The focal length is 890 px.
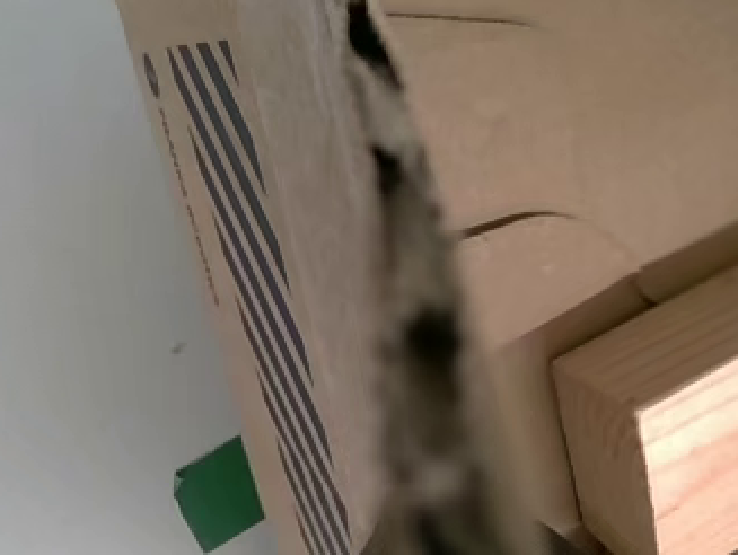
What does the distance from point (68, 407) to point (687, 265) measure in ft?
0.534

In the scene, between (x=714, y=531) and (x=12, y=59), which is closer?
(x=12, y=59)

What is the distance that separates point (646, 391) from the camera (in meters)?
0.203

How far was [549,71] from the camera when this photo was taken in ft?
0.698

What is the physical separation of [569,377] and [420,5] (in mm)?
94

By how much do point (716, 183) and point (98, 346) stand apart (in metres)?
0.165

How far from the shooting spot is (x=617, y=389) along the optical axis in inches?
8.16

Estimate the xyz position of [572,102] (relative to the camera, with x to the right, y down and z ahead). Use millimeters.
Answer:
(48, -41, 217)

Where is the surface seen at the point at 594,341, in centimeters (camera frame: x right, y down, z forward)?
(5.8, 1.7, 22.8)

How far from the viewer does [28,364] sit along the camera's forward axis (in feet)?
0.591

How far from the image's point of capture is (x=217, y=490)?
0.204 m

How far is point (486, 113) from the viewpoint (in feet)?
0.680

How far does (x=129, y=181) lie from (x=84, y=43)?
27 millimetres

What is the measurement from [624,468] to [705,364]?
0.031 m

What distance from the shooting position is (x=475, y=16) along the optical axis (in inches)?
7.94

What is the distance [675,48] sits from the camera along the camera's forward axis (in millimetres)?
228

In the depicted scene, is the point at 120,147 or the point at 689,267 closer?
the point at 120,147

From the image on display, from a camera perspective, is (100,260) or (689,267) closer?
(100,260)

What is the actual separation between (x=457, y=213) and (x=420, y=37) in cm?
3.9

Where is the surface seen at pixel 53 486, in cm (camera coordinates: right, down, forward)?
(-6.8, 4.5, 18.7)

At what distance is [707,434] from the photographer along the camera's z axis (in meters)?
0.207
